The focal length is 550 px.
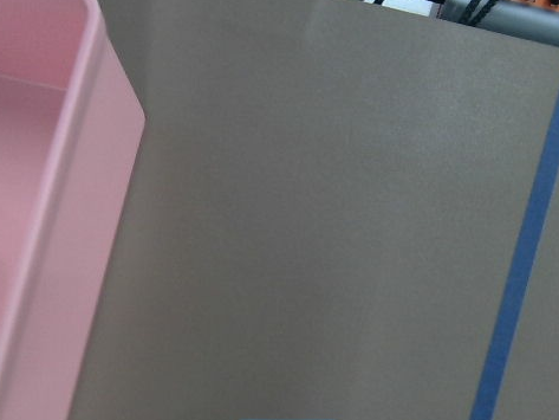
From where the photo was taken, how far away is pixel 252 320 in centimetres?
27.6

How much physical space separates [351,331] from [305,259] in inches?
1.69

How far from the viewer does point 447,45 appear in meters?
0.299

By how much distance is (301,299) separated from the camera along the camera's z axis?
0.277 metres

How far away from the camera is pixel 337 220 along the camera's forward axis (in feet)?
0.932

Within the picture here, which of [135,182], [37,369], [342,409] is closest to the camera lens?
[37,369]

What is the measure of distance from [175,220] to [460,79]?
166 mm

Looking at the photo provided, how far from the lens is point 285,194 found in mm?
287

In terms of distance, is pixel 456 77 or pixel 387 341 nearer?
pixel 387 341

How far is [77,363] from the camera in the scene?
266 mm

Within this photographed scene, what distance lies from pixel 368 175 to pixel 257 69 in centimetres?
8.3

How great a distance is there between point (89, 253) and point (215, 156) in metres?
0.085

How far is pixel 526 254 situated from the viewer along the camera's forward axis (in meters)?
0.280

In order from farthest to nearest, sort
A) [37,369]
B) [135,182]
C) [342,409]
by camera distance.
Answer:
[135,182], [342,409], [37,369]

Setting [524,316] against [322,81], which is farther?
[322,81]

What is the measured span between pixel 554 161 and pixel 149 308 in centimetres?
22.0

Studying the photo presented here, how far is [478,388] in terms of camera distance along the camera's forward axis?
10.59 inches

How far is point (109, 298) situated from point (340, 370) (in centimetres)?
12.4

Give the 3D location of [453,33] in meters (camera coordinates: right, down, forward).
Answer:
(0.092, -0.093, 0.300)

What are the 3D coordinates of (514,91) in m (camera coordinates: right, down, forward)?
(0.122, -0.061, 0.294)

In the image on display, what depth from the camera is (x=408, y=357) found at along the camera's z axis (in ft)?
0.892

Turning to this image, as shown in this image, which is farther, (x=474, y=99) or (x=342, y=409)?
(x=474, y=99)

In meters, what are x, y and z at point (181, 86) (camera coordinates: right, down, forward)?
(-0.053, -0.067, 0.297)
